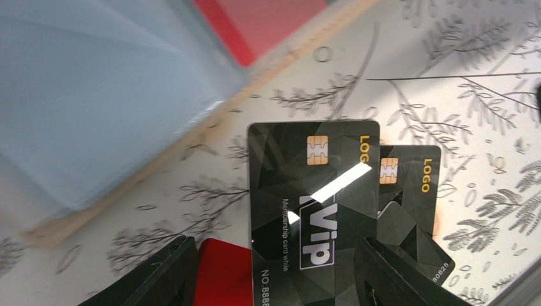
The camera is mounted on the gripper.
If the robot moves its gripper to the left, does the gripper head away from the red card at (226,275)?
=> No
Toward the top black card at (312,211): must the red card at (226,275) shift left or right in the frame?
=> right
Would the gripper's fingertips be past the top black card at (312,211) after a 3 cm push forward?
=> Yes
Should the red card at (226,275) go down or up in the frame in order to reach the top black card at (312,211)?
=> up
